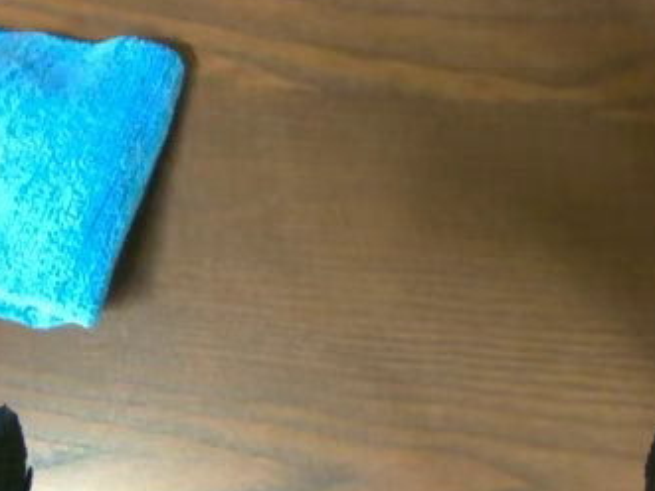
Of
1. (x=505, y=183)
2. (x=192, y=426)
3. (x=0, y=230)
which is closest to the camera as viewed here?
(x=0, y=230)

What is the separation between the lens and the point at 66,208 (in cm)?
26.1

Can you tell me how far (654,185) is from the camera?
313 millimetres

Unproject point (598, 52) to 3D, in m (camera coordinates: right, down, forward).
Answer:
(0.140, -0.100, 0.327)

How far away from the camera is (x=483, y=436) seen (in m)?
0.289

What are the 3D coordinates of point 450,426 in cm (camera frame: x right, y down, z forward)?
(5.5, 8.1, 28.9)

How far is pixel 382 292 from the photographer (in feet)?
0.986

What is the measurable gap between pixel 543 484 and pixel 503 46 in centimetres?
21.2

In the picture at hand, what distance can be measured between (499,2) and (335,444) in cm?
23.6

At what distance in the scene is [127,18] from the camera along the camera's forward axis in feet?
1.068

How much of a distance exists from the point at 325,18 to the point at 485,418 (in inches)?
8.30

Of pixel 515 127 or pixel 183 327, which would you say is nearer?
pixel 183 327

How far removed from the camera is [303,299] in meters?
0.299

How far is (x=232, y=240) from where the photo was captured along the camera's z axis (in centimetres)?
30.4

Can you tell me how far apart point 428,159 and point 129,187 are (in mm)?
141

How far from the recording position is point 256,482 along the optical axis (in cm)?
28.3

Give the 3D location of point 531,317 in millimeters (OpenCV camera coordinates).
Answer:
(95, 34, 300)

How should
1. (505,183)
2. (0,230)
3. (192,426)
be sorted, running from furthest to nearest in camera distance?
(505,183) → (192,426) → (0,230)

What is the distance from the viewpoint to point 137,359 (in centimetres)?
29.2

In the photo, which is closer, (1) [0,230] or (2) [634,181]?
(1) [0,230]

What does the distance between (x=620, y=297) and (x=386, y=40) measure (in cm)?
17.0

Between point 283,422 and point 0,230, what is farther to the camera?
point 283,422

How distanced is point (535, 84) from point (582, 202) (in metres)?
0.065
